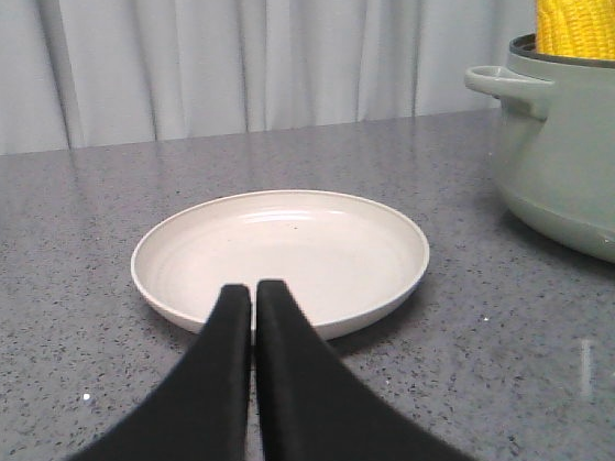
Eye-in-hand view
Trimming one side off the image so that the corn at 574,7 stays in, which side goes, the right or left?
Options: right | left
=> left
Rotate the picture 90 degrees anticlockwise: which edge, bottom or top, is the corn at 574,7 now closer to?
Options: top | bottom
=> top
